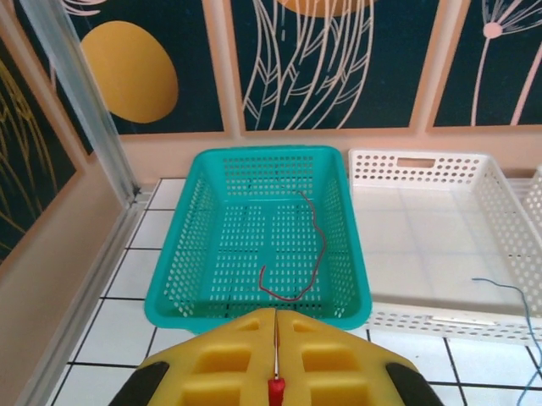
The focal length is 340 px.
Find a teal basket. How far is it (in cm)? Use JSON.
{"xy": [243, 216], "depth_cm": 63.2}
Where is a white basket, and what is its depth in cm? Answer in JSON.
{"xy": [443, 222], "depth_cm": 58.9}
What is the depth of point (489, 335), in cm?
41.9
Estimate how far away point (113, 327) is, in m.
0.483
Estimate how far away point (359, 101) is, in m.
0.593
